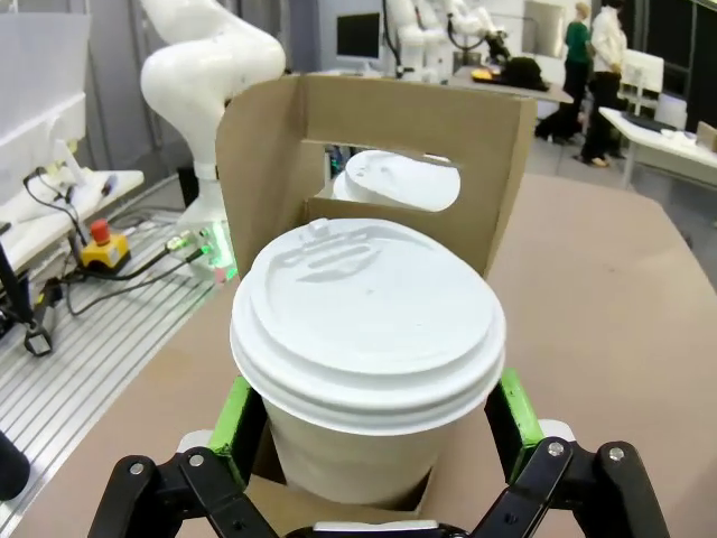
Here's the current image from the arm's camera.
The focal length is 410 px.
Question: How much distance separates the camera from the spot at (679, 63)? Measure in millimetres. Leave out the unit.
Answer: 3970

Question: At what distance from the camera does the spot at (156, 435) appear? Measure in millimetres. Leave out the unit.
Answer: 268

Question: depth check: the spot at (329, 295) vs the spot at (159, 462), which is farther
Answer: spot at (159, 462)

